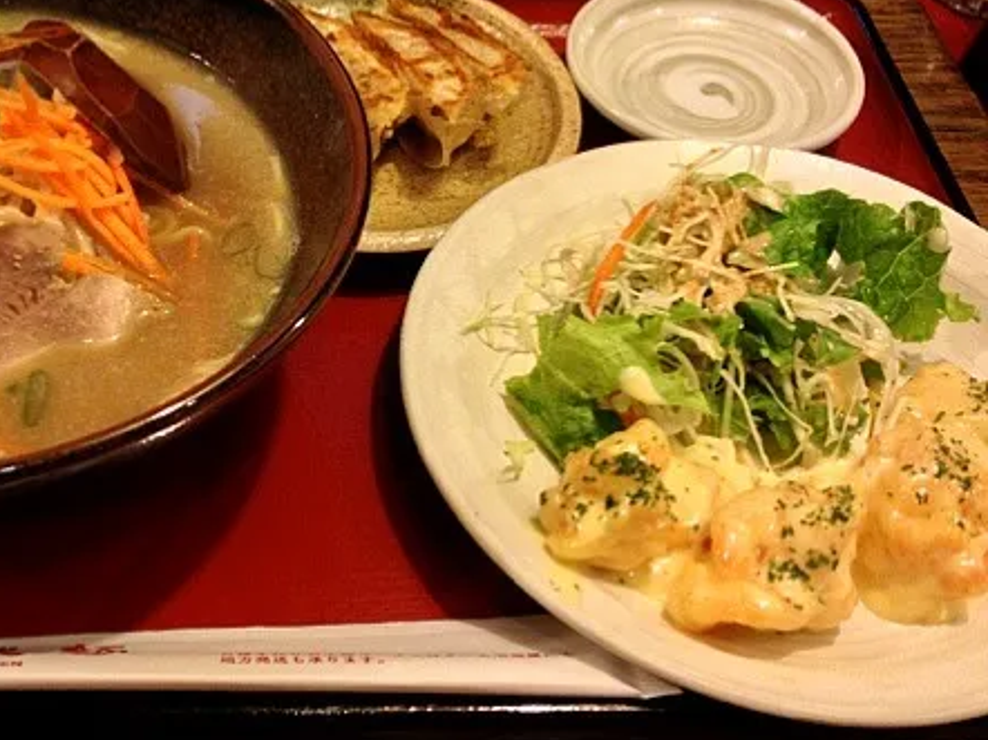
Question: Calculate the distance from the fried shrimp piece at (772, 562) to the green lettuce leaf at (870, 255). Reply in plain English.
Answer: I get 12.1 cm.

Question: Compare the depth of the fried shrimp piece at (772, 562) and the surface at (667, 278); which is closer to the camera? Reply in plain English.
Answer: The fried shrimp piece at (772, 562) is closest.

Question: Depth estimate for the green lettuce leaf at (870, 255), please. Reply in plain English.
Answer: 50.2 cm from the camera.

Question: From the camera's point of view, is the pork slice at (19, 305) more than 30 cm away?
Answer: yep

Question: i need the depth for the surface at (901, 305)
Reply in plain English.
Answer: Estimated at 49.3 cm.

